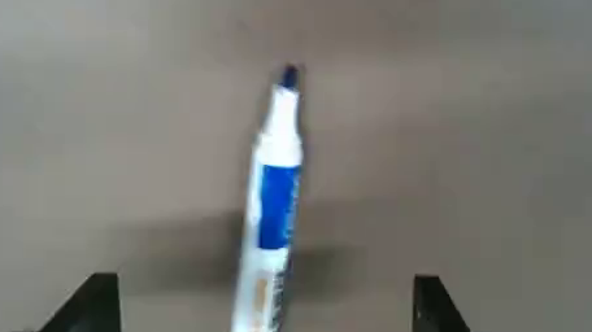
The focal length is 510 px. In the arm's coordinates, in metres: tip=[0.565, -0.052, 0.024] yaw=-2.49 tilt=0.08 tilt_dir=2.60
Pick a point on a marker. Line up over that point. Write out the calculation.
Marker: at (268, 231)
Spot straight below the gripper: (270, 264)
Error right in the picture ≈ 0.000 m
Error up in the picture ≈ 0.013 m
Picture right, in the arm's axes = (cos(yaw), sin(yaw)) = (cos(-2.49), sin(-2.49)) = (-0.795, -0.606)
Picture up, in the arm's axes = (-sin(yaw), cos(yaw)) = (0.606, -0.795)
Move = error right · picture right + error up · picture up = 0.000 · (-0.795, -0.606) + 0.013 · (0.606, -0.795) = (0.008, -0.010) m
Goal = tip + move = (0.565, -0.052) + (0.008, -0.010) = (0.573, -0.062) m
Length of the move = √(0.008² + (-0.010)²) = 0.013 m
Lined up already (within 0.02 m)? 0.013 < 0.02, so yes
